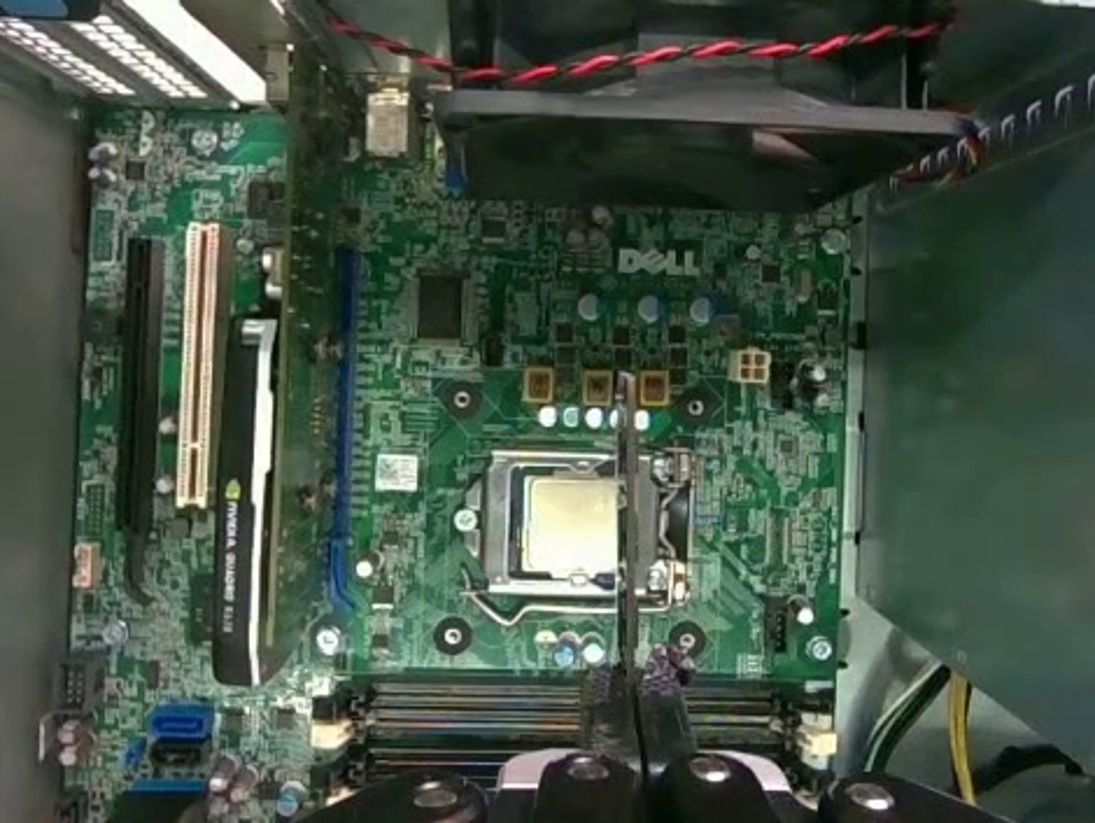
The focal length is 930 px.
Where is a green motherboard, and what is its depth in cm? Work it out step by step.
Position in the image: (453, 348)
Edges: (79, 459), (840, 497)
Apparent size = √((840 - 79)² + (497 - 459)²) = 762 px
Physical size ≈ 24.2 cm
Distance = focal length × physical size / apparent size = 930 × 24.2 / 762 = 29.5 cm
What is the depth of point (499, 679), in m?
0.293
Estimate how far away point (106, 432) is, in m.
0.288
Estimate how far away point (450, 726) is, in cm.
29.0
